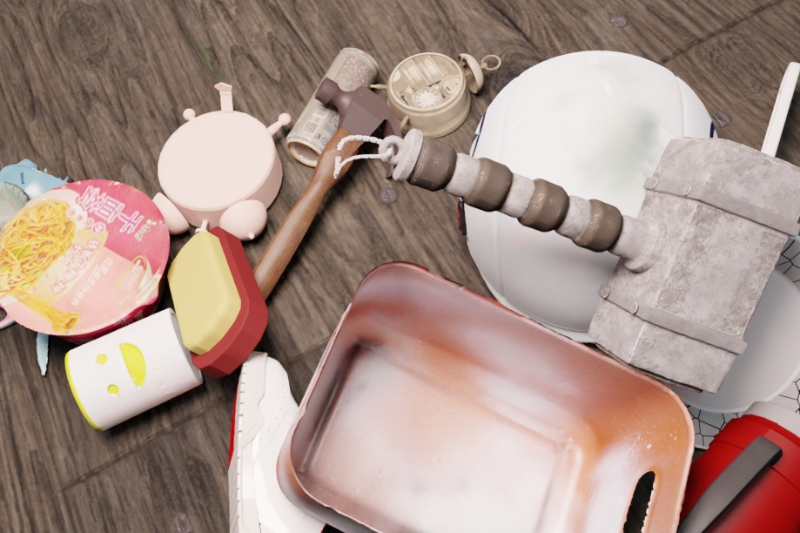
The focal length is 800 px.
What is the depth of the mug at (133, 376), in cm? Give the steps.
Edges: (74, 400), (187, 349)
Real size ≈ 11.8 cm
Size in pixels = √((187 - 74)² + (400 - 349)²) = 124 px
Depth = focal length · real size / size in pixels = 800 · 11.8 / 124 = 76.1 cm
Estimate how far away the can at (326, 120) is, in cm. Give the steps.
Edges: (366, 52), (293, 157)
Real size ≈ 14.3 cm
Size in pixels = √((366 - 293)² + (157 - 52)²) = 128 px
Depth = focal length · real size / size in pixels = 800 · 14.3 / 128 = 89.4 cm
